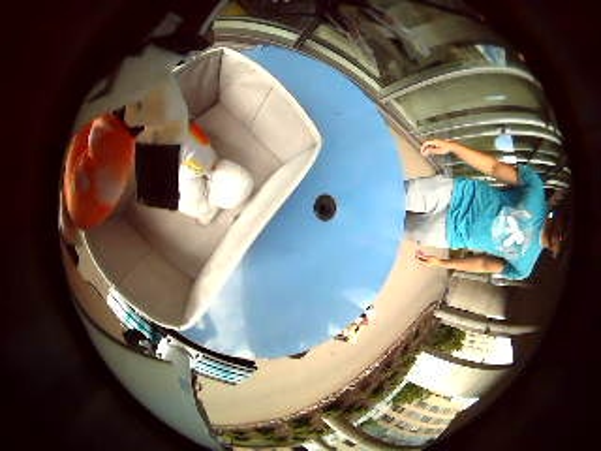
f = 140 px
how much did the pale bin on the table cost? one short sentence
I can't tell the bin's price from a photo.
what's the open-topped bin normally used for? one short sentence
It's normally used for storing or carrying things.
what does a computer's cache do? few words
Keeps frequently used data quickly accessible
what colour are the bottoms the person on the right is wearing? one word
White
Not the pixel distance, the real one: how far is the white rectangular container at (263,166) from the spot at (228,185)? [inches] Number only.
4.4
